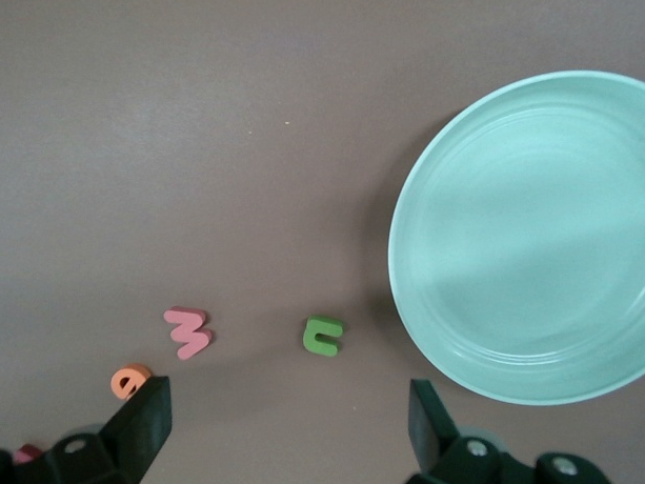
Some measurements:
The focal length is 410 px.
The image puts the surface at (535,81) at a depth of 8.7 inches.
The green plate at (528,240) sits 10.1 inches from the camera.
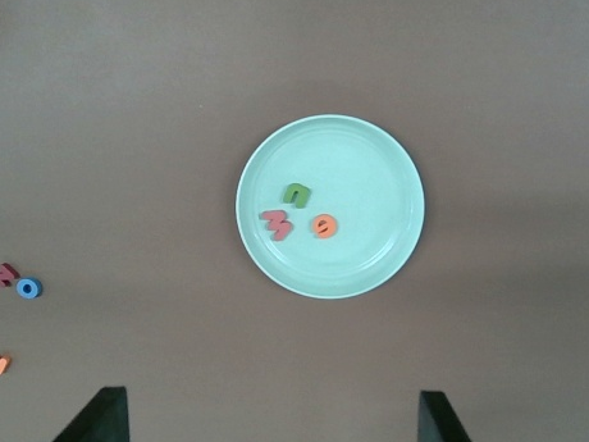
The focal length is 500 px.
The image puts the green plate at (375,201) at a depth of 21.1 inches.
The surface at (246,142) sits 21.2 inches from the camera.
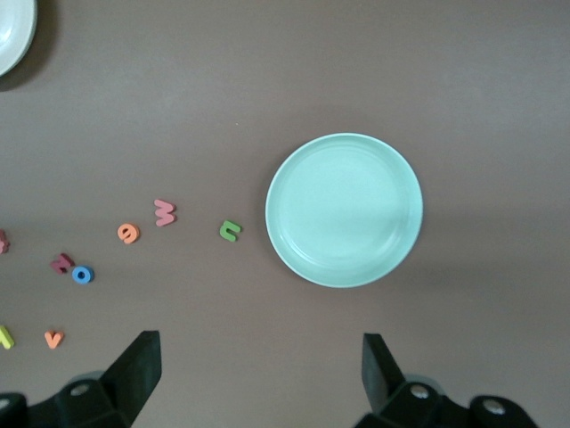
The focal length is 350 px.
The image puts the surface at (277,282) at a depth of 18.9 inches.
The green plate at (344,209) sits 17.9 inches from the camera.
